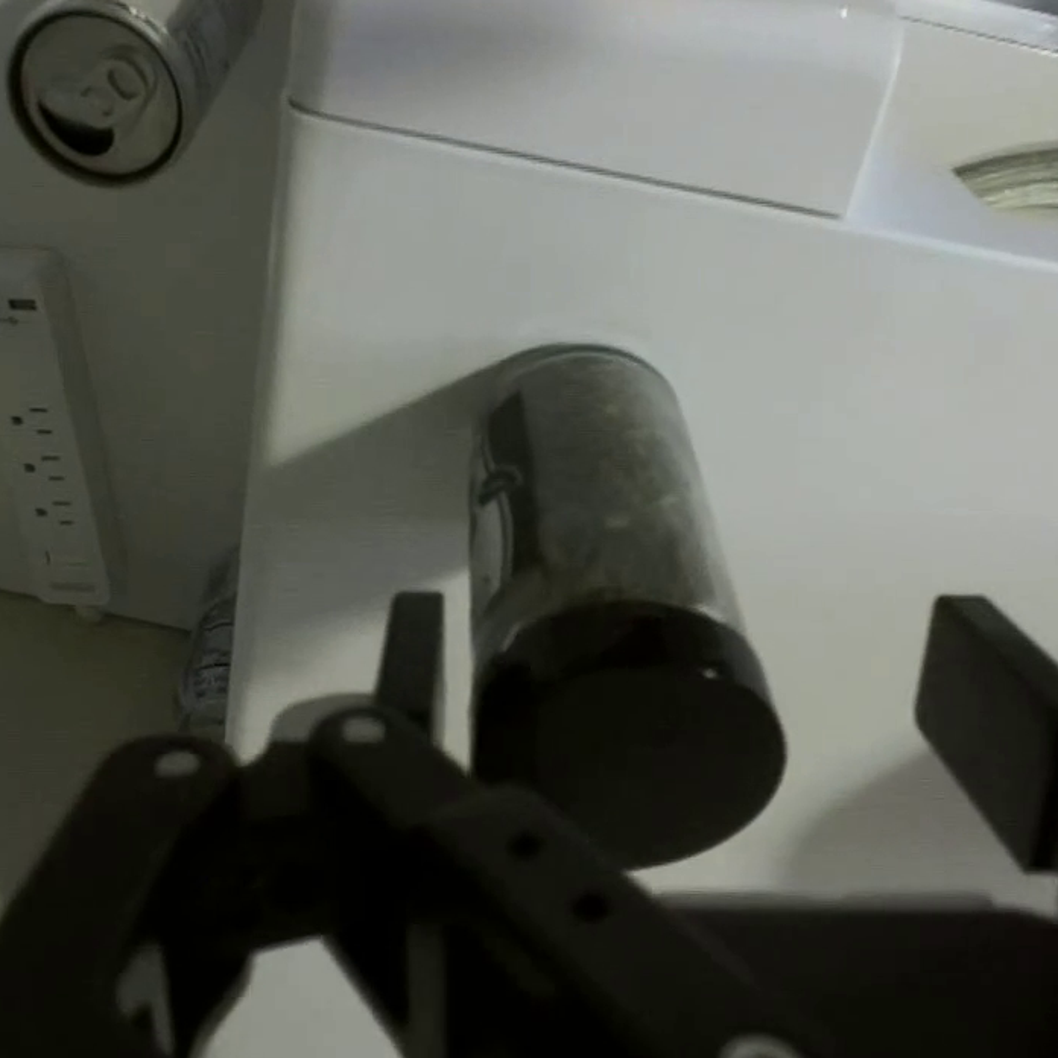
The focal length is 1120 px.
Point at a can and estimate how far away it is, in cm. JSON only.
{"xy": [622, 716], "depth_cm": 15.0}
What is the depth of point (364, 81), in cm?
18.6
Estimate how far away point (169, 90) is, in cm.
33.8
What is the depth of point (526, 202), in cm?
19.8
